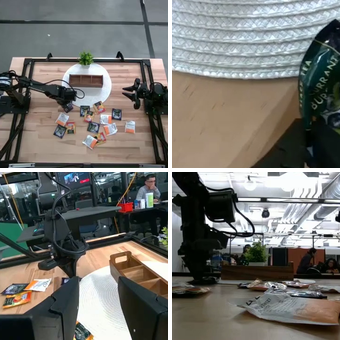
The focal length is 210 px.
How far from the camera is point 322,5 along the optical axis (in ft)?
0.228

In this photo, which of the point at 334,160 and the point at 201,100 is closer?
the point at 334,160

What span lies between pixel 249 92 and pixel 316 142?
0.033m

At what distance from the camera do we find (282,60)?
2.99 inches

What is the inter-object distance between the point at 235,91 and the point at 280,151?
2.8 centimetres

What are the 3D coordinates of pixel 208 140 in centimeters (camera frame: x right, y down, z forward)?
(-1.9, 2.3, 8.8)

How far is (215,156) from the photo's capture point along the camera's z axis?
90 mm

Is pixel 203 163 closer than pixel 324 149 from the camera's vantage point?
No

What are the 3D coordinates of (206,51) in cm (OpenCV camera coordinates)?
(-1.7, -1.2, 8.0)

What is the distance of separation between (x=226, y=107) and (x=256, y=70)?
19 mm

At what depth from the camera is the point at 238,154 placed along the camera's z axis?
87mm

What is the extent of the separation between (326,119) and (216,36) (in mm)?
51

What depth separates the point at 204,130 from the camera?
0.087m

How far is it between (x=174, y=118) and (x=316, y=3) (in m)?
0.069

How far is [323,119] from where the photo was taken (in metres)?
0.077

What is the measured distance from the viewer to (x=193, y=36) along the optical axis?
80 mm

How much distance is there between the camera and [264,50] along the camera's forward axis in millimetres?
77

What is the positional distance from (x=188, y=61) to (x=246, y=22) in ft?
0.084

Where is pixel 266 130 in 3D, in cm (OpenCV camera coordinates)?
(0.4, 1.8, 8.2)

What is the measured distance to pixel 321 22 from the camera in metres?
0.071

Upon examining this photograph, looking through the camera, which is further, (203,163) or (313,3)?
(203,163)
